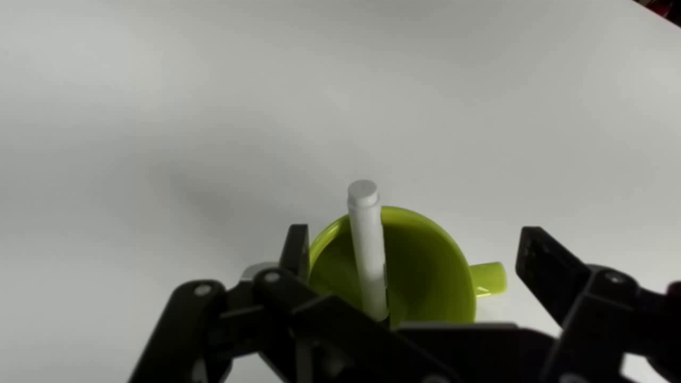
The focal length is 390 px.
whether the point at <275, 56> is farther from the viewer than the marker at <367, 249>
Answer in JSON.
=> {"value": true}
How far is the point at <1, 292> from me, looking through this camera, in cm? Answer in JSON.
=> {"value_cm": 24}
I want to know how far the mug at <437, 260> is from the camera. Give it in cm. Answer in JSON.
=> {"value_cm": 21}
What depth does the camera see the point at <54, 18> at, in cm? Answer in JSON.
=> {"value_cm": 29}
Can you tell how far the point at <614, 157> is from the camera, in cm? Answer in JSON.
=> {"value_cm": 33}
Could you estimate how far the point at <227, 18> is from the camera, in cm? Answer in JSON.
=> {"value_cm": 31}
Estimate, in the real 3D scene, the distance from the marker at <367, 249> to the point at <227, 18>. Give it in cm. Answer in JSON.
=> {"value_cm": 23}
How far is the point at <64, 38> from me, looking through this camera, in cm? Answer in JSON.
=> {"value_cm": 29}
